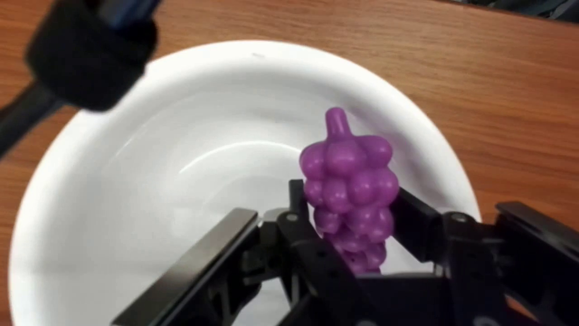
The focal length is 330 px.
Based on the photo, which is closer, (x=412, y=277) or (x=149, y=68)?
(x=412, y=277)

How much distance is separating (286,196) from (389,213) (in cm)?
8.3

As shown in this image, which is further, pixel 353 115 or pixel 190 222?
pixel 190 222

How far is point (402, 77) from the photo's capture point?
222 millimetres

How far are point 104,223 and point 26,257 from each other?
0.115 ft

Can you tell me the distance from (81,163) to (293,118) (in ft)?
0.336

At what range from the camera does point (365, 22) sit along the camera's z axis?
0.714 ft

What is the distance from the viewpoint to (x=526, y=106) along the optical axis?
0.226 meters

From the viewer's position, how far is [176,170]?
193 mm

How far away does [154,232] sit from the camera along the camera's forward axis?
0.200 meters

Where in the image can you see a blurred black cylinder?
[92, 54]

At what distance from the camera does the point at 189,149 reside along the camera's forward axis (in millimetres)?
188

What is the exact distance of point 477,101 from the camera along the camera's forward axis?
8.84 inches

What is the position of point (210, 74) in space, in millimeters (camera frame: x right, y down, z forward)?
(-35, -39, 145)

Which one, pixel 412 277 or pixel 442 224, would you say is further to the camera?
pixel 442 224

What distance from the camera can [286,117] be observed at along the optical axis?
0.178m

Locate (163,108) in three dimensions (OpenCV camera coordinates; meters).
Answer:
(-0.059, -0.026, 0.154)

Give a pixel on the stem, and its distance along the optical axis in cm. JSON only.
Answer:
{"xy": [337, 122], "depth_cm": 14.3}

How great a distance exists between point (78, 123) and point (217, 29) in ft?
0.348
